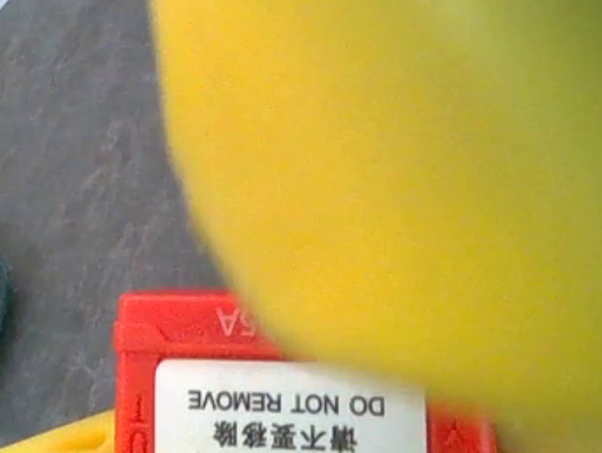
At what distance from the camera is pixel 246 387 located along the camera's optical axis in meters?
0.068

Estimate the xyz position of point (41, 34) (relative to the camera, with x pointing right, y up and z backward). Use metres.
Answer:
(-0.203, 0.150, -0.531)

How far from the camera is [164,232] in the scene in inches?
15.21

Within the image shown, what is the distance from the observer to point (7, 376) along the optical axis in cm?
38.3

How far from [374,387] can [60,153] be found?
1.400ft

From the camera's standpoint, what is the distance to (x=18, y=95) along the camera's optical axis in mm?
503

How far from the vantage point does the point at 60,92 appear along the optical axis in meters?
0.486

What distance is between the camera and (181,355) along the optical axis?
0.071 metres

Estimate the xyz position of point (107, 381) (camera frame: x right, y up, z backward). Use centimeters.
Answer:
(-9.7, -7.8, -35.5)

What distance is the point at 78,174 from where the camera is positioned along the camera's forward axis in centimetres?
43.7

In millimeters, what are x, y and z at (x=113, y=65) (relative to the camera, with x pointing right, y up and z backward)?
(-131, 112, -476)

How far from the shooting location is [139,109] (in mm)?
442

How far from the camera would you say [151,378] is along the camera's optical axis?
0.071 metres
